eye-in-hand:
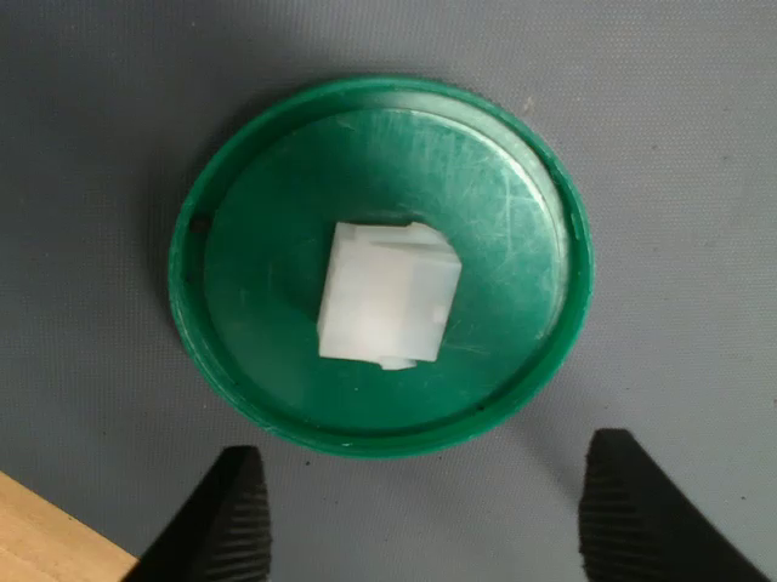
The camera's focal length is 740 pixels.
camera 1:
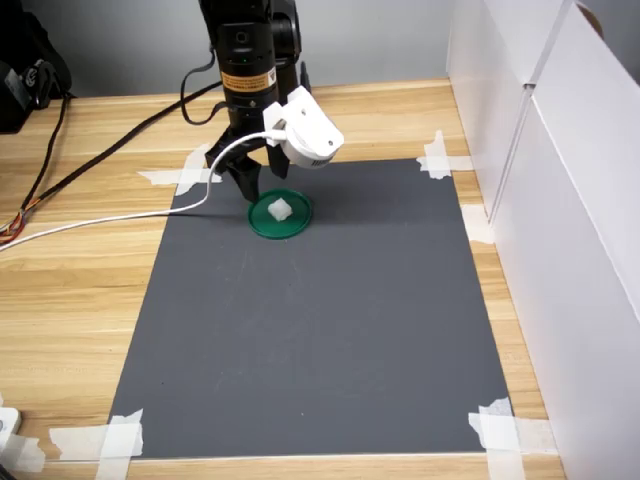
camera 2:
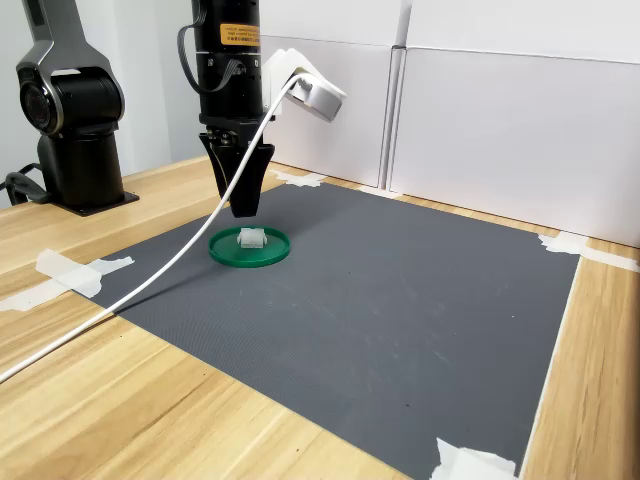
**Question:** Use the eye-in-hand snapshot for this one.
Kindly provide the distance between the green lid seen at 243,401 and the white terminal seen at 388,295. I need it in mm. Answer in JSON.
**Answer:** {"estimate_mm": 43}

